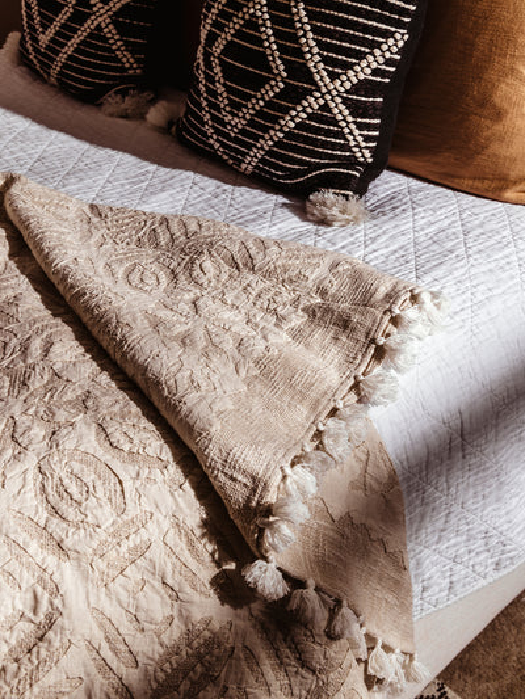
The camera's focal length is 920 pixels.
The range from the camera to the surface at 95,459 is 0.84 m.
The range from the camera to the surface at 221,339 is 0.93 m.
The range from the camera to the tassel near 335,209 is 1.16 m.
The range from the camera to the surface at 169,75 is 1.56 m.
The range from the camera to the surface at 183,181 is 1.26 m.
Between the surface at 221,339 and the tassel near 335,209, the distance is 0.31 m.
